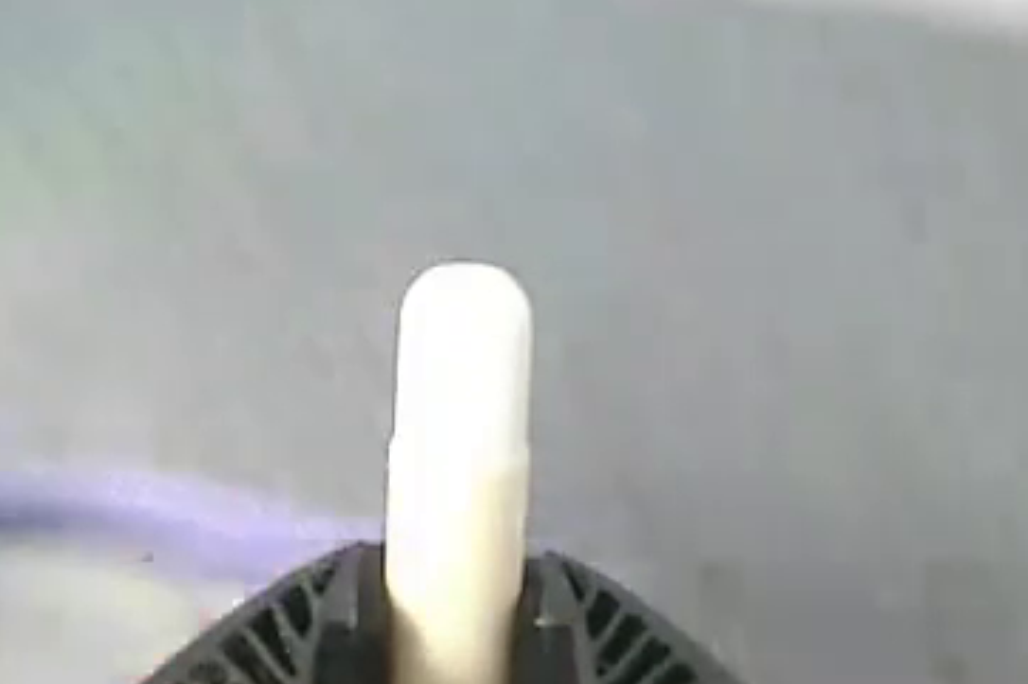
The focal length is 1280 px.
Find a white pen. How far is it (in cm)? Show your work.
Position in the image: (452, 552)
Endpoints: (391, 660), (507, 664)
Apparent span = sqrt((507 - 391)^2 + (664 - 660)^2) = 116 px
Actual span: about 1.1 cm
Depth = focal length * actual span / apparent span = 1280 * 1.1 / 116 = 12.1 cm
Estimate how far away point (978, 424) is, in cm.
40.9
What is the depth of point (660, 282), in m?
0.451
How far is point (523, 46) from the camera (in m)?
0.517
